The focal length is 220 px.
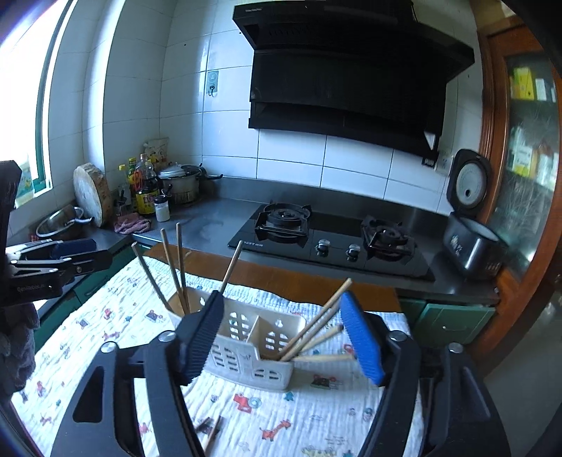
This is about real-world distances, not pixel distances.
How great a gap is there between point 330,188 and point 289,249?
46.0 centimetres

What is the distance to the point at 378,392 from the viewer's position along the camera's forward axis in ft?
0.938

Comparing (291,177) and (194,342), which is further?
(291,177)

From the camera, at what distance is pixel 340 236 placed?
0.851 m

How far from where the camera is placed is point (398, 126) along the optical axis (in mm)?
764

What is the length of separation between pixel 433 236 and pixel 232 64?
1382 millimetres

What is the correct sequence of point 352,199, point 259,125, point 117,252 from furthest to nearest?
point 352,199
point 259,125
point 117,252

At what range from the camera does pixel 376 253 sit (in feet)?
2.479

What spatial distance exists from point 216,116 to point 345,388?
3.980 ft

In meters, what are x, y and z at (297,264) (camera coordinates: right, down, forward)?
(0.054, 0.077, 0.674)

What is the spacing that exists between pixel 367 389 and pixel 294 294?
0.294 m

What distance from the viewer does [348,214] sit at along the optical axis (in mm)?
1037

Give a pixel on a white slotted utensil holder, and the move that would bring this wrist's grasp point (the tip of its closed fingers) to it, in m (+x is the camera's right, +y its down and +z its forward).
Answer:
(246, 346), offset (-0.041, 0.092, 0.106)

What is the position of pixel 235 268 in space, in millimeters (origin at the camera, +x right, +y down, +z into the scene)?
(-126, 81, 604)

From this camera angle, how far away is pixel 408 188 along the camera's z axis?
3.041 ft

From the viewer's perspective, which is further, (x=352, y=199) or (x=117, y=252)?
(x=352, y=199)

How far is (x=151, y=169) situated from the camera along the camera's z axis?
0.836 metres

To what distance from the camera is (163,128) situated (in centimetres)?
104.8
